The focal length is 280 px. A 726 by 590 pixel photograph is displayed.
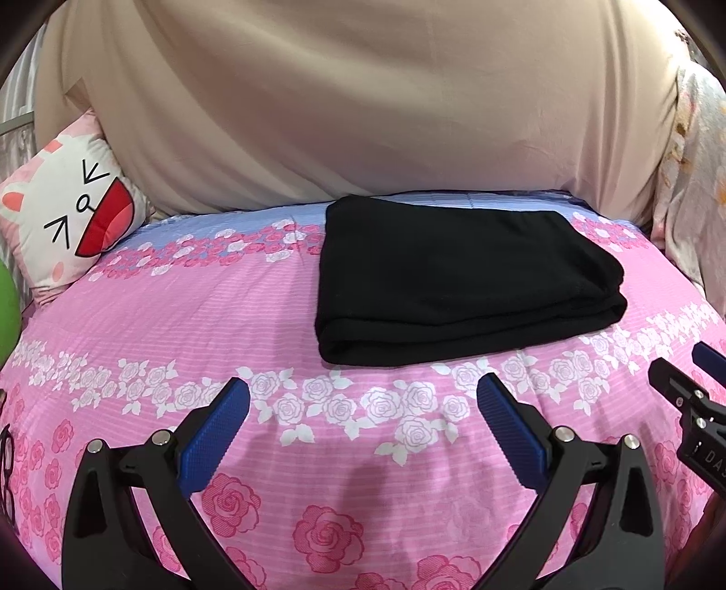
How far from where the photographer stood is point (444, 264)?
21.5 centimetres

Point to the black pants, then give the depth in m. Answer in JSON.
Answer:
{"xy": [463, 282], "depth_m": 0.194}

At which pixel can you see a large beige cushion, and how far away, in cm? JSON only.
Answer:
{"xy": [363, 100], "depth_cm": 31.1}

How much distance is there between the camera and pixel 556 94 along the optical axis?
11.07 inches

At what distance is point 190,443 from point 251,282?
0.812 ft

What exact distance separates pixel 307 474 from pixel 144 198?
65.4 centimetres

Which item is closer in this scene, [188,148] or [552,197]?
[188,148]

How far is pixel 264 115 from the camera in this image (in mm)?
341

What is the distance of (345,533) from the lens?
9.9 centimetres

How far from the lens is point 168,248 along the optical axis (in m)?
0.397

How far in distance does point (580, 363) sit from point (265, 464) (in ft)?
0.780

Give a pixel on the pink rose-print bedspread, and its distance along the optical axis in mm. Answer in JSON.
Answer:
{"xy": [227, 318], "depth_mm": 240}

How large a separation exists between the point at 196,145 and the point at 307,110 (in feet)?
0.725

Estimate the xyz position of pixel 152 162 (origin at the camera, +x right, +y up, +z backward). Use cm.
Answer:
(-42.0, 26.6, -39.2)

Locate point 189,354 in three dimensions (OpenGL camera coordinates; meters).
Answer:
(-0.147, -0.050, -0.202)

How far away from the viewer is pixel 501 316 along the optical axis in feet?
0.579

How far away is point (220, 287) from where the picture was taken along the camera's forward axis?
0.286 meters

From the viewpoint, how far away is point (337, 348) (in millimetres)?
182

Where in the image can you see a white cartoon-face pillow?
[68, 213]

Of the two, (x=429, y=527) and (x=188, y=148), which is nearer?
(x=429, y=527)

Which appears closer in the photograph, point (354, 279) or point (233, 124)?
point (354, 279)
